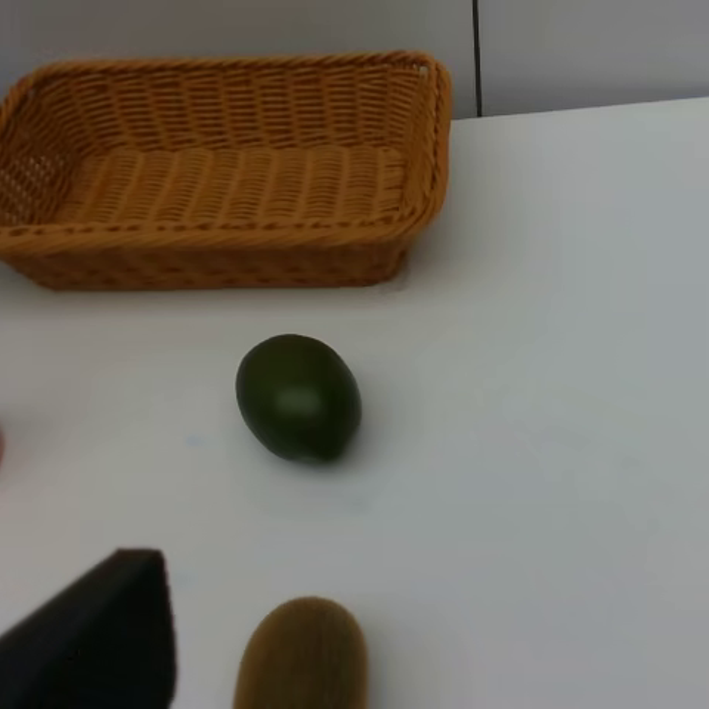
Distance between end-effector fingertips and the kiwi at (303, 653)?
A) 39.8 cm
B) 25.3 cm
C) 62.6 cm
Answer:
B
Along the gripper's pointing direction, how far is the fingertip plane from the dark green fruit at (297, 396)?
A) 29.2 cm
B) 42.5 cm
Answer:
A
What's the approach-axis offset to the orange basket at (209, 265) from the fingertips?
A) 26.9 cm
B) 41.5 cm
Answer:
B
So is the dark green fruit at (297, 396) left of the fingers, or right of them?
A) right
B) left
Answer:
B
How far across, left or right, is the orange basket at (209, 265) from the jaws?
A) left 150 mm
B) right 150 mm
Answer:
A
